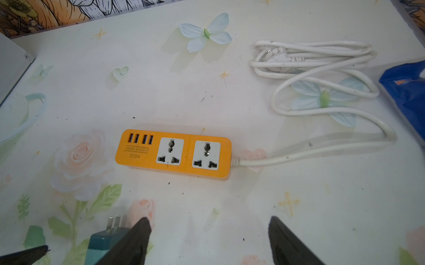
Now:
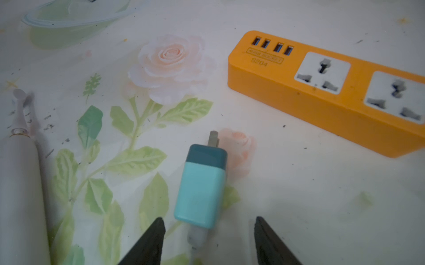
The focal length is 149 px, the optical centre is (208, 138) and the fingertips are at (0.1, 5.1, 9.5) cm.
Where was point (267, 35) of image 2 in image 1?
[136, 130]
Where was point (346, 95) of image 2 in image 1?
[183, 163]
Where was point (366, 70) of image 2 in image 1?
[192, 142]
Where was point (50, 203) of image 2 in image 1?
out of view
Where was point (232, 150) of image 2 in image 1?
[141, 214]
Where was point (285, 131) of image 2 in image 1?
[170, 186]
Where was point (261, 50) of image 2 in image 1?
[134, 145]
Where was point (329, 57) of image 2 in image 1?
[173, 138]
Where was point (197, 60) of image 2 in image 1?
[102, 152]
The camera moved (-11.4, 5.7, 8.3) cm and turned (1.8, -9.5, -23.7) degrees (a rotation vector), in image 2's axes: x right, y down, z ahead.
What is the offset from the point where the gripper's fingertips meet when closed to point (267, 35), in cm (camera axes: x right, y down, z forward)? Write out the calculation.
Same point in image 1: (136, 130)
Lens distortion: small
With the camera's turn undone = (136, 130) rotated by (-1.8, 9.5, 23.7) degrees = (172, 113)
Parallax in x = 172 - 267 = -95 px
Pixels from centre = 172 - 208 = -36 px
Depth = (focal length * move right - pixels from centre * move ahead) / parallax = (149 * (-11.4) - (-36) * 8.3) / (-95) = (-1698.6 - (-298.8)) / (-95) = -1399.8 / (-95) = 14.7 cm
Right of the camera: about 5.8 cm
Down from the camera: about -9.5 cm
From the fingertips = (right, down, depth) - fingertips = (5.8, -9.5, 14.7) - (0.1, 5.1, 9.5) = (5.7, -14.6, 5.2) cm
Between the fingers? no
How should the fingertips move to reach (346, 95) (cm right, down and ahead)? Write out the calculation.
Same point in image 1: (183, 163)
Lens distortion: small
With the camera's turn undone = (183, 163) rotated by (-1.8, 9.5, 23.7) degrees = (198, 160)
Parallax in x = 198 - 346 = -148 px
Pixels from centre = 198 - 208 = -10 px
Depth = (focal length * move right - pixels from centre * move ahead) / parallax = (149 * (-11.4) - (-10) * 8.3) / (-148) = (-1698.6 - (-83)) / (-148) = -1615.6 / (-148) = 10.9 cm
Right of the camera = (x - centre x) * depth / focal length = (346 - 208) * 10.9 / 149 = 10.1 cm
Down from the camera = (y - centre y) * depth / focal length = (95 - 138) * 10.9 / 149 = -3.1 cm
From the fingertips = (right, down, depth) - fingertips = (10.1, -3.1, 10.9) - (0.1, 5.1, 9.5) = (10.0, -8.2, 1.4) cm
Between the fingers? no
